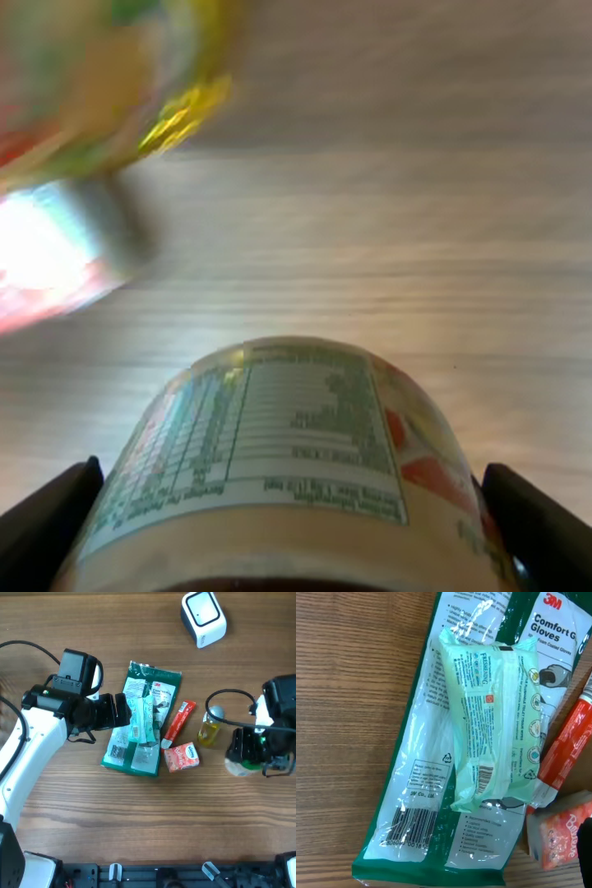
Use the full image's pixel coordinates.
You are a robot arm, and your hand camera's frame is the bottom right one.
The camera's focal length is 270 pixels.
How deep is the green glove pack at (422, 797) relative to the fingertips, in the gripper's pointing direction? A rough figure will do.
0.09 m
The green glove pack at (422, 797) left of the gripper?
yes
